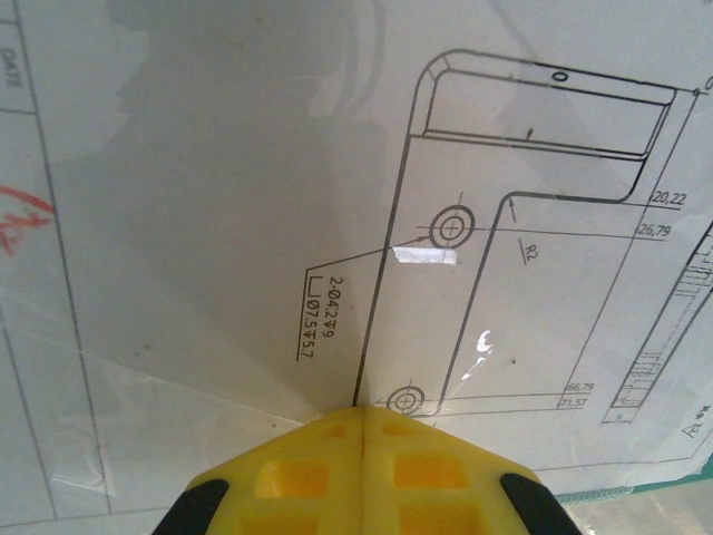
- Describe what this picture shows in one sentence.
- A closed yellow gripper is over a technical drawing of a part with circular holes and dimension labels, with shadows and glare on the surface.
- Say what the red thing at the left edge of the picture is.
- Red handwritten marks
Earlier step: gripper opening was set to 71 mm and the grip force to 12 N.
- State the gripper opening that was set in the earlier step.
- The gripper opening was set to 71 mm.
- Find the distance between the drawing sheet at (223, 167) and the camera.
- 5.0 cm
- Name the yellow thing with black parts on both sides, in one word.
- Gripper
